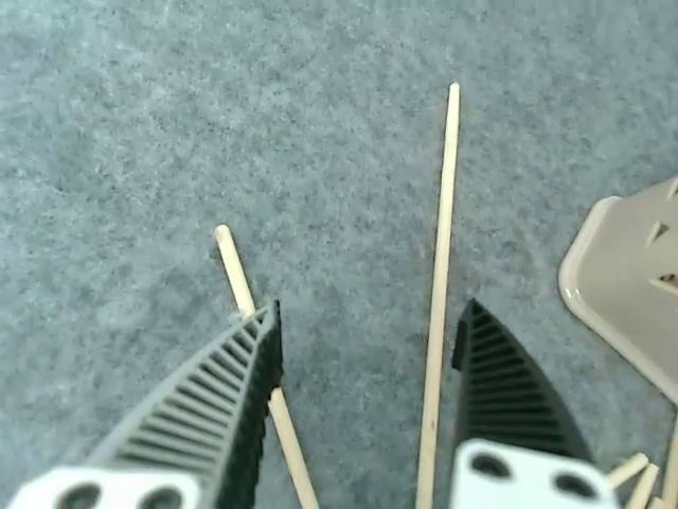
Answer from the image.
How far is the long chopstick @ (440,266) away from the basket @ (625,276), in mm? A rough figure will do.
79 millimetres

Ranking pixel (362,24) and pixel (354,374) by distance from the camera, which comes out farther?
pixel (362,24)

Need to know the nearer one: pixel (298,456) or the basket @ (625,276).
pixel (298,456)

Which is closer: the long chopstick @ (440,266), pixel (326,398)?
pixel (326,398)

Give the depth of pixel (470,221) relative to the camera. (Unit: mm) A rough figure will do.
212 millimetres

